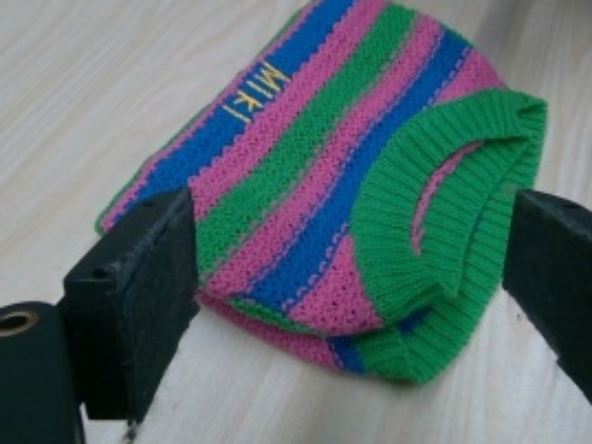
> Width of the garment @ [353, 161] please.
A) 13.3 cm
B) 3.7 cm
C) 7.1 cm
A) 13.3 cm
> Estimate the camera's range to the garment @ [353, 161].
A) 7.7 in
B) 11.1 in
A) 7.7 in
